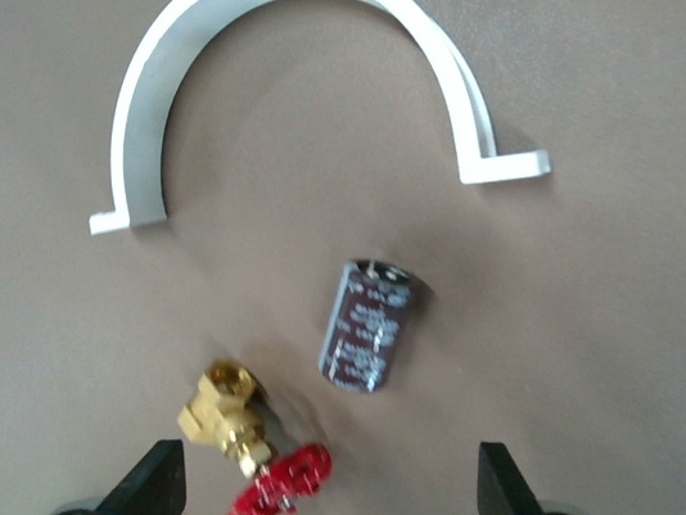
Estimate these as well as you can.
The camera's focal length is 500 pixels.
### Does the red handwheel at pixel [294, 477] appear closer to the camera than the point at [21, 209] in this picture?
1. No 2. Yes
2

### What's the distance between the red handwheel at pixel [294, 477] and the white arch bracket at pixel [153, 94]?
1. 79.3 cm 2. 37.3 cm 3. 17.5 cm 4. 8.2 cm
3

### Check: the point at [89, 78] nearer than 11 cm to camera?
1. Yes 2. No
2

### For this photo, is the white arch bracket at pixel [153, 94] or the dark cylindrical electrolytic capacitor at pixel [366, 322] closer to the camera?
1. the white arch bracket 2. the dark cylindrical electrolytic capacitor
2

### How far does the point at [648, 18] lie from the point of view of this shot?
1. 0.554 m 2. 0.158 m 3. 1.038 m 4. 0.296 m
2

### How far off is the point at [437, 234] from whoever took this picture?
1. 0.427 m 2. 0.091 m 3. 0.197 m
3

